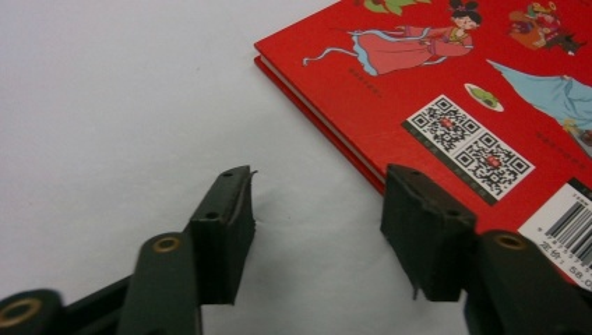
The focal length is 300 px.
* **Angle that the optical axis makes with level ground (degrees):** 62
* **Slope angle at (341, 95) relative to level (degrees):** 1
